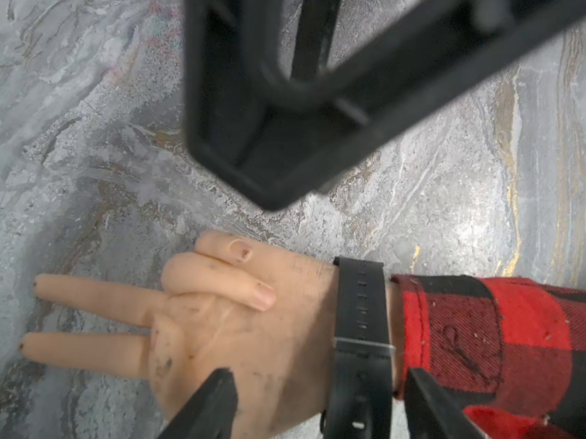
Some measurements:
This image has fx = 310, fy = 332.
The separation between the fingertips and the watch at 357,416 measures 16 mm.
